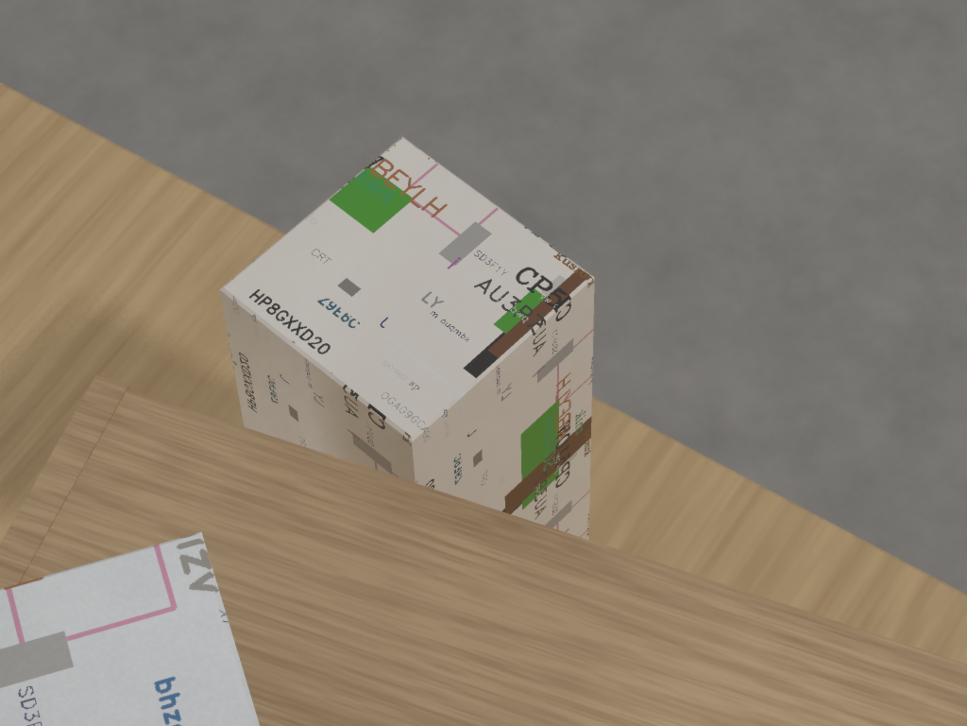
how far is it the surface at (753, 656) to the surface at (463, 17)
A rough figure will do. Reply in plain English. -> The surface at (463, 17) lies at a distance from the surface at (753, 656) of about 1.7 meters.
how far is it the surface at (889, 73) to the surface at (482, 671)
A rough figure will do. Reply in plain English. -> The surface at (482, 671) lies at a distance from the surface at (889, 73) of about 1.7 meters.
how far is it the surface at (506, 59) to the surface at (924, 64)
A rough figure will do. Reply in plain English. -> The surface at (924, 64) lies at a distance from the surface at (506, 59) of about 0.3 meters.
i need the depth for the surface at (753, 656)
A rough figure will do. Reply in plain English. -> The camera is separated from the surface at (753, 656) by 0.5 meters.
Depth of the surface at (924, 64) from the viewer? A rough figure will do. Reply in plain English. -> The surface at (924, 64) sits 2.1 meters from the camera.
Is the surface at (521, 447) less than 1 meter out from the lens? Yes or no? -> Yes
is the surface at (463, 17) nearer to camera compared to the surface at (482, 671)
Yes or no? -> No
